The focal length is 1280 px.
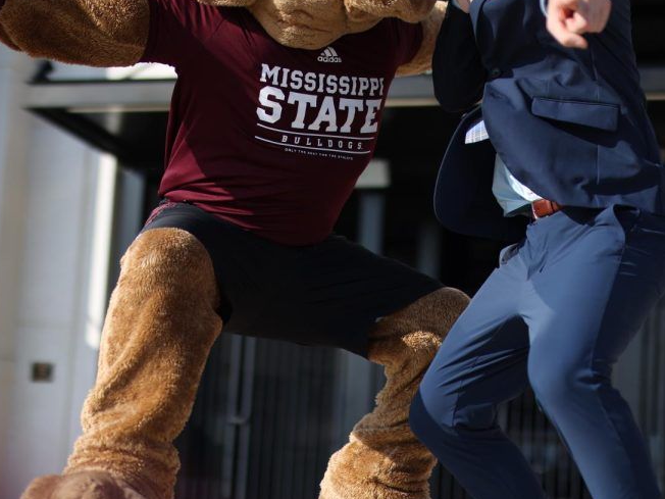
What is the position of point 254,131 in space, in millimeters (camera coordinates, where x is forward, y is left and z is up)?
(3291, 200, 303)

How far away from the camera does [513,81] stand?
2812 millimetres

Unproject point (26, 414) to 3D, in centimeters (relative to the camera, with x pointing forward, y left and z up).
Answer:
(1056, 249, -134)

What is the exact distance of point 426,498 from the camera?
11.3 ft

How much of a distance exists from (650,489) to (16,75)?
8.85 m

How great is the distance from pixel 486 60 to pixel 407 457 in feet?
3.61

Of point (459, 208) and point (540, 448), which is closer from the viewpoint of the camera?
point (459, 208)

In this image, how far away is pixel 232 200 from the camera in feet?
10.9

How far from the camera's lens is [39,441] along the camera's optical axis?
34.6ft

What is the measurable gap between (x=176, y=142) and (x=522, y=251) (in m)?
1.02

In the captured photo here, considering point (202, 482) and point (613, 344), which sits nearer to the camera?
point (613, 344)

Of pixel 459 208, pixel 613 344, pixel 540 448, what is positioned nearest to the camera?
pixel 613 344

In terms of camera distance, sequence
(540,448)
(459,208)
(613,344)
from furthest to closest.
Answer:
(540,448) → (459,208) → (613,344)

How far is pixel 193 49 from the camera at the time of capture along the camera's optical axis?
3.32m

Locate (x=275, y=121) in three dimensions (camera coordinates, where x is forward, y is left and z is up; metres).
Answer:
(3.28, 0.14, 0.33)

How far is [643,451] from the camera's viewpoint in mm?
2635

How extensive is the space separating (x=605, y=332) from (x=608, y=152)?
15.0 inches

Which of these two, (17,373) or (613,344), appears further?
(17,373)

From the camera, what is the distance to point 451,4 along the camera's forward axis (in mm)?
2990

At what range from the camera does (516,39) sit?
9.26 ft

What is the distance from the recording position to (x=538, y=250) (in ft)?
9.25

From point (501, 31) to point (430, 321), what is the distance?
0.88 meters

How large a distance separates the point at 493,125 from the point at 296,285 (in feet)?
2.53
